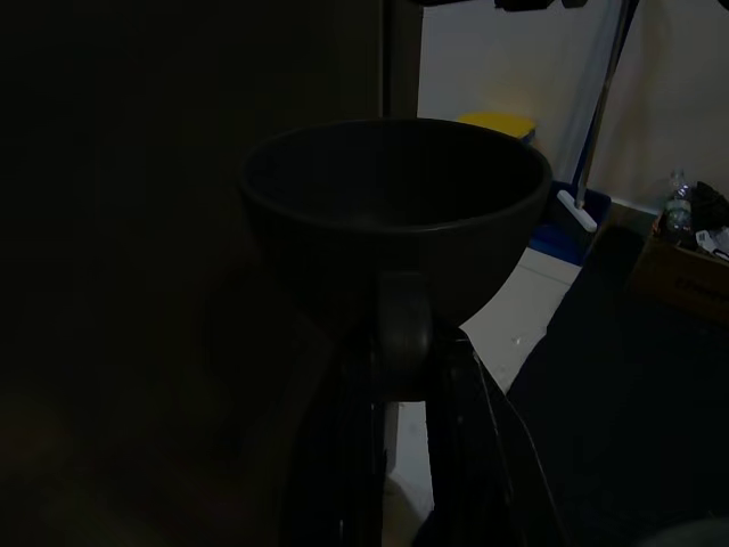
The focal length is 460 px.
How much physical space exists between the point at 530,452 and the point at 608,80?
1269 mm

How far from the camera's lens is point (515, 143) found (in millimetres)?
177

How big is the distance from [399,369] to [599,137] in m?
1.356

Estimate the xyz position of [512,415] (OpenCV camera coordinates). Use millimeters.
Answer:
(24, 23, 74)

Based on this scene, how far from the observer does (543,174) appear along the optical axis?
0.141 m

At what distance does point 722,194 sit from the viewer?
1130 mm

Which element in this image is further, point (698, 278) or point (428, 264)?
point (698, 278)

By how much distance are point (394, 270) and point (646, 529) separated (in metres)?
0.938

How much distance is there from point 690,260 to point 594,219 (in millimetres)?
292

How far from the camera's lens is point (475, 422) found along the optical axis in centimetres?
7.2

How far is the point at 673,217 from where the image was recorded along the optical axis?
109.6 cm

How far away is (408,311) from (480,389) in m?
0.025

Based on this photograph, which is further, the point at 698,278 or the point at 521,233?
the point at 698,278

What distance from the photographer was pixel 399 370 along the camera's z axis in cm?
9.1

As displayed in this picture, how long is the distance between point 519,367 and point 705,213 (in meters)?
0.604

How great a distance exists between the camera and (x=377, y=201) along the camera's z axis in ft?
0.727

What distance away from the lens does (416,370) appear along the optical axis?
0.092 metres

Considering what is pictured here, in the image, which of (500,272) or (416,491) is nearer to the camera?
(500,272)

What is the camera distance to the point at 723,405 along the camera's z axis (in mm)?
889

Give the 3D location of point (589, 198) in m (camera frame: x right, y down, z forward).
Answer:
(0.643, -0.216, 1.295)

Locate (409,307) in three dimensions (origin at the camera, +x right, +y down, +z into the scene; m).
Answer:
(0.010, 0.007, 0.097)
